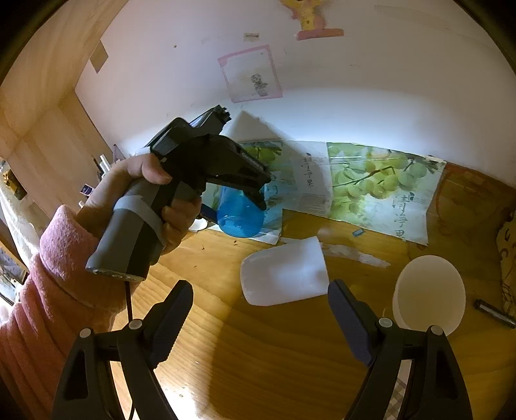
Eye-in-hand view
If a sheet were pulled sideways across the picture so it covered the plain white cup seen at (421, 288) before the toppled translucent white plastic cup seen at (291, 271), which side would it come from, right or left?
right

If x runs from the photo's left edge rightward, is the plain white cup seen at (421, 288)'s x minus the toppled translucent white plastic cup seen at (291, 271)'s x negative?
no

